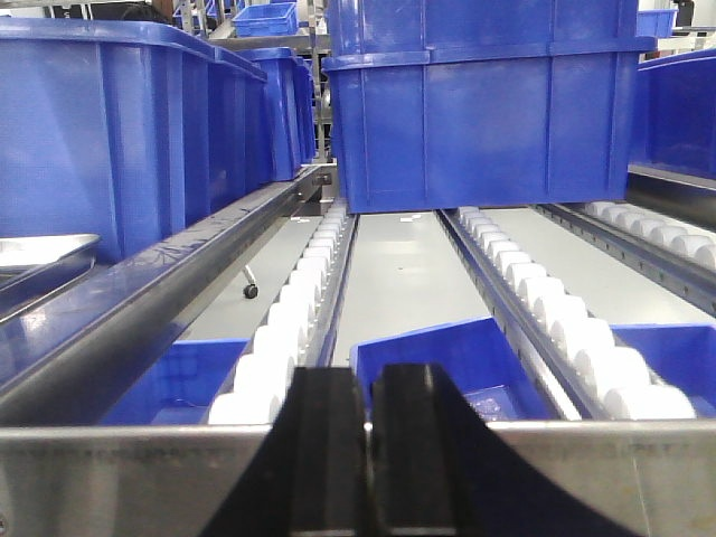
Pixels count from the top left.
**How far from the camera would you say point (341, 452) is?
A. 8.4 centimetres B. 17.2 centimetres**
A. 8.4 centimetres

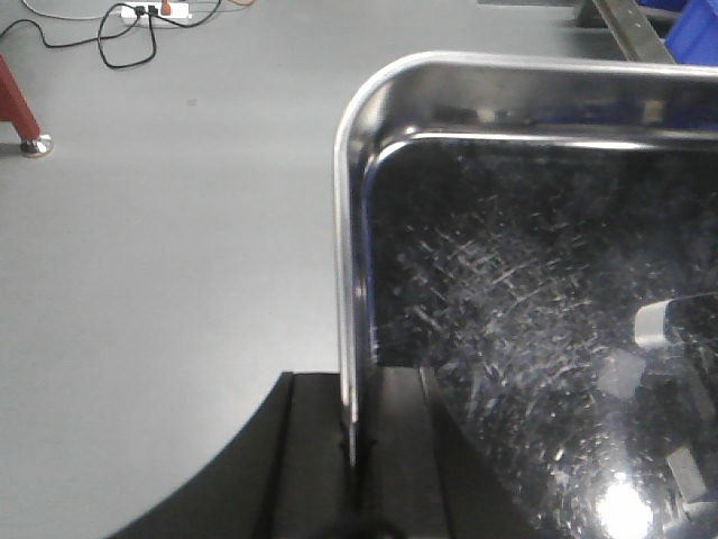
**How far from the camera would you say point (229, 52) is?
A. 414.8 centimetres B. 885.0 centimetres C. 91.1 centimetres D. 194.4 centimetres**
D. 194.4 centimetres

